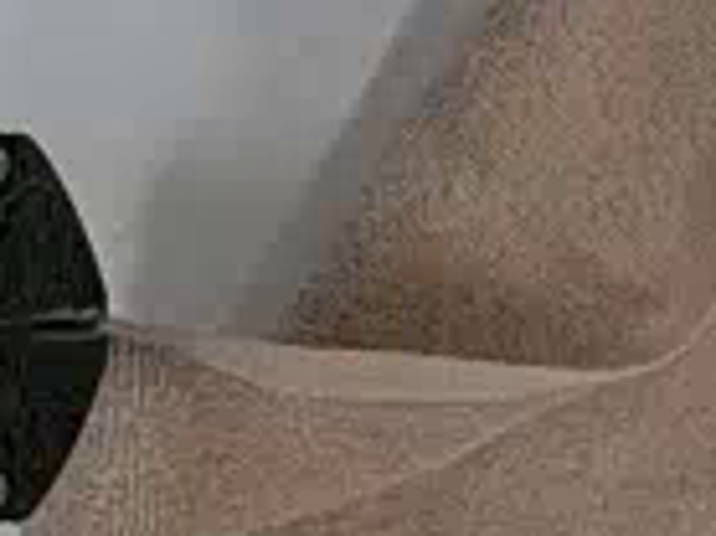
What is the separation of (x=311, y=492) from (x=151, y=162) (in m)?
0.085

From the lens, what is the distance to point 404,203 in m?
0.273

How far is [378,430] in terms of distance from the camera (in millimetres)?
256

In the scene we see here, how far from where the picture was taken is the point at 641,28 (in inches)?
10.91

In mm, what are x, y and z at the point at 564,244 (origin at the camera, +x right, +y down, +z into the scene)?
(53, -6, 284)

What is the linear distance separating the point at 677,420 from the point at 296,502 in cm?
12.0

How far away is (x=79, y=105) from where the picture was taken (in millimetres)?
264

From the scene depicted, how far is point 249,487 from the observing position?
0.244 meters

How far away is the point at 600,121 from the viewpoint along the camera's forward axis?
28.0 centimetres

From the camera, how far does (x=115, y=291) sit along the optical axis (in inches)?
10.80

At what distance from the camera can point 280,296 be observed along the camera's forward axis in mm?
283

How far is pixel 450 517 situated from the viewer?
0.301 meters

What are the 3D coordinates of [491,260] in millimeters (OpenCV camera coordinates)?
(34, -2, 280)

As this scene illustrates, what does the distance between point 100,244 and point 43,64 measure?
0.139 ft

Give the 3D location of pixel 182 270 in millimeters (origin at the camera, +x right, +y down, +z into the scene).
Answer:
(-41, 1, 276)
